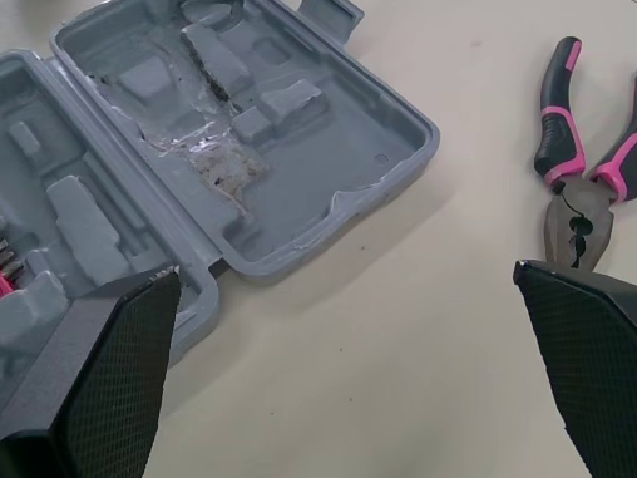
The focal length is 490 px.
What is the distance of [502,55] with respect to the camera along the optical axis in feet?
0.98

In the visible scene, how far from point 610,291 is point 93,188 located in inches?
8.75

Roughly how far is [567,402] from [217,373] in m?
0.14

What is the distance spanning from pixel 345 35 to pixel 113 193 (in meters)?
0.15

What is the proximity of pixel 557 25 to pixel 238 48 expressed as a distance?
20.3cm

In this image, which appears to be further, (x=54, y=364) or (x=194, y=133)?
(x=194, y=133)

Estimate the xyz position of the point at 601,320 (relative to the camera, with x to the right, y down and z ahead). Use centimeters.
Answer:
(4.2, 1.2, 7.5)

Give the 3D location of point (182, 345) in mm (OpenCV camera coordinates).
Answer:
(-53, 42, 191)

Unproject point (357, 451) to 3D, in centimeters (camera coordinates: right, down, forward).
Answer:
(1.5, 8.1, 19.0)

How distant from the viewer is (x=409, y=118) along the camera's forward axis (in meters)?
0.24

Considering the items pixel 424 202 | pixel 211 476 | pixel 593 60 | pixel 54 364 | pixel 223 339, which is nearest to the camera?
pixel 54 364

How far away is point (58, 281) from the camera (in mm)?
205

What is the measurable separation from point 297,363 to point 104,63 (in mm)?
212

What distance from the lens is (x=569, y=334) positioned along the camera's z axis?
8.4 cm

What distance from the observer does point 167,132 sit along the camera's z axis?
0.26m

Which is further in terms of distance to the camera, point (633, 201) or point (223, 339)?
point (633, 201)

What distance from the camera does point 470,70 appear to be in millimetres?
293

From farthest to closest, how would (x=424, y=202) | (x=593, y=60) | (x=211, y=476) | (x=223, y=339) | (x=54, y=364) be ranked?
(x=593, y=60), (x=424, y=202), (x=223, y=339), (x=211, y=476), (x=54, y=364)

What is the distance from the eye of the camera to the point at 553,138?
0.25 meters

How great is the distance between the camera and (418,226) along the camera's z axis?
23.6 cm

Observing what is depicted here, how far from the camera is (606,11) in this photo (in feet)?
1.06

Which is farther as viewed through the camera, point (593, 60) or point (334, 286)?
point (593, 60)

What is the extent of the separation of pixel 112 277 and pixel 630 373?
18.8 cm
